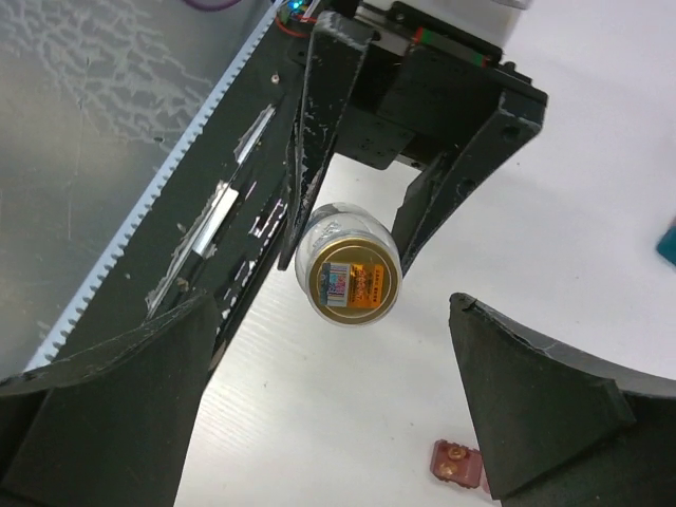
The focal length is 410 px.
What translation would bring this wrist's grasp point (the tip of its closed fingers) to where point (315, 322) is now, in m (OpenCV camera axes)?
(-0.018, 0.044, 0.219)

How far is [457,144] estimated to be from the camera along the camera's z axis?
196 millimetres

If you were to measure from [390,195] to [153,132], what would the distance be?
23.9 centimetres

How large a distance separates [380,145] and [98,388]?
0.183m

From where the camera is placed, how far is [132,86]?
16.21 inches

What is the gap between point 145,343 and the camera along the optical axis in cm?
9.6

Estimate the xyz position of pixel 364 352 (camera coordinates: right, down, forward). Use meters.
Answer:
(0.024, 0.086, 0.364)

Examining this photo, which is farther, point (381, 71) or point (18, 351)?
point (18, 351)

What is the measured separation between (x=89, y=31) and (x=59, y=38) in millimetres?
30

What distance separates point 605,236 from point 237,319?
1.211 ft

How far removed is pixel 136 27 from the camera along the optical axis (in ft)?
1.414

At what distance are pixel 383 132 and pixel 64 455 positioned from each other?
18.7 cm

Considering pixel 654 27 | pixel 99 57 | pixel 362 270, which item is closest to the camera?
pixel 362 270

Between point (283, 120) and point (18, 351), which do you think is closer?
point (18, 351)

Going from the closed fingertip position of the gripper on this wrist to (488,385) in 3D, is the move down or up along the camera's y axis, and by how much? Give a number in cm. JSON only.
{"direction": "down", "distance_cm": 1.9}

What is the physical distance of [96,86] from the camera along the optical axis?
0.409 metres

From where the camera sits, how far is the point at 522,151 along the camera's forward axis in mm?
430

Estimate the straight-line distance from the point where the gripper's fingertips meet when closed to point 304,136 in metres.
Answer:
0.077

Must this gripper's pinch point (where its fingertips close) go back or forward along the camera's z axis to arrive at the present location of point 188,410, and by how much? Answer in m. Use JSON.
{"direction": "back", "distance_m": 0.029}

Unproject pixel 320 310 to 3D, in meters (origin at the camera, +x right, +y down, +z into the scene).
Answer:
(-0.007, 0.022, 0.166)

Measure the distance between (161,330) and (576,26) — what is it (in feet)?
1.882

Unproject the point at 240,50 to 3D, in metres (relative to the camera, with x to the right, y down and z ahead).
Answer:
(-0.103, -0.217, 0.434)

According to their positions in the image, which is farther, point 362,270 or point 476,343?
point 362,270

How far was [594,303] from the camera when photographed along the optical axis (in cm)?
39.1

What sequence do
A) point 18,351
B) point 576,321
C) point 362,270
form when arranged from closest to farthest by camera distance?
point 362,270 → point 18,351 → point 576,321

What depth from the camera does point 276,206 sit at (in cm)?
39.2

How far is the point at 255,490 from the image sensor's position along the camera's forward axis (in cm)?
32.9
